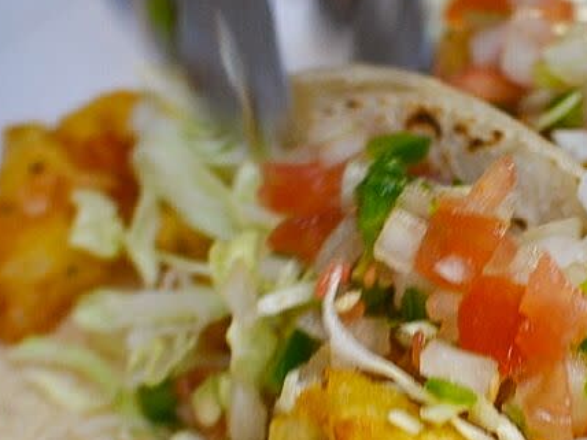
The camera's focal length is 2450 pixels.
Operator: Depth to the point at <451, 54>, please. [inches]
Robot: Estimated at 17 inches.
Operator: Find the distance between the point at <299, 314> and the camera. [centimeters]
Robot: I'd say 38 centimeters.
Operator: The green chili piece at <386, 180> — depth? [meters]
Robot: Close to 0.36 meters.
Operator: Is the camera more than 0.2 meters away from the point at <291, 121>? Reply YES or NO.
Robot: YES
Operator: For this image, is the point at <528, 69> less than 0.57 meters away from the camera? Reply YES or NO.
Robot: YES
